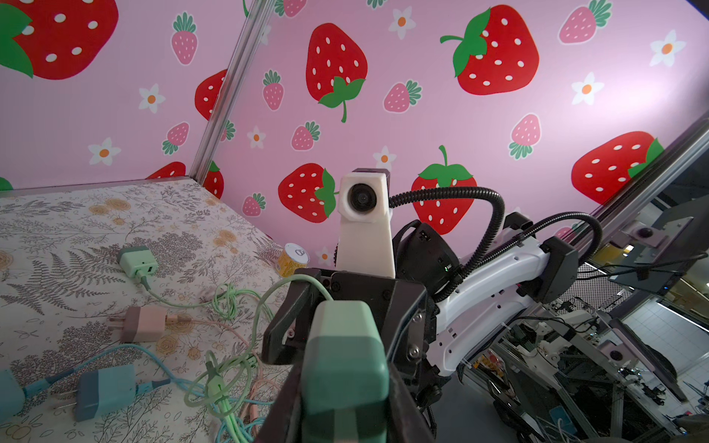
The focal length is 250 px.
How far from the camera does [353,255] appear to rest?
0.686 feet

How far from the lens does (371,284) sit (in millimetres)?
187

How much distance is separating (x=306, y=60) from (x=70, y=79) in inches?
18.78

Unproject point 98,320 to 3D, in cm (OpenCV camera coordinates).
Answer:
(-35.6, 12.8, 32.5)

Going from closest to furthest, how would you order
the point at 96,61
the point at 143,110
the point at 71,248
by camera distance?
the point at 71,248, the point at 96,61, the point at 143,110

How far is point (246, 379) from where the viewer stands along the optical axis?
0.370 m

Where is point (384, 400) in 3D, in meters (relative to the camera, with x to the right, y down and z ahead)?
(0.009, 0.052, 0.075)

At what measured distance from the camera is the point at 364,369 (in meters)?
0.074

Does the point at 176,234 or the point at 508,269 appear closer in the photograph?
the point at 508,269

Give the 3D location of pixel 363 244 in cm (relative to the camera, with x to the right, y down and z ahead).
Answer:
(0.6, 1.8, 20.4)

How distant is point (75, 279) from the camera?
0.347 m

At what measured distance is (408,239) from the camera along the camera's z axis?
0.270m

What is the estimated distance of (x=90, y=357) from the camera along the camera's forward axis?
291 millimetres

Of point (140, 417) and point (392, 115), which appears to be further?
point (392, 115)

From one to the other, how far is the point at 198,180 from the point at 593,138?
3.563 feet

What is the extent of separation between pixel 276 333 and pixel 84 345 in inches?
14.13

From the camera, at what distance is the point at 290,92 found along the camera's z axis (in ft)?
2.335

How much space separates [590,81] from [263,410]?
35.52 inches

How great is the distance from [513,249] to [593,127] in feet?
1.608

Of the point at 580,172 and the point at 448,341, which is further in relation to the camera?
the point at 580,172

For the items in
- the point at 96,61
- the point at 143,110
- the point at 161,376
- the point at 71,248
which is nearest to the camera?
the point at 161,376

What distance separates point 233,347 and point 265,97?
2.048 ft

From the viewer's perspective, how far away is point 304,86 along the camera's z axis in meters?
0.703
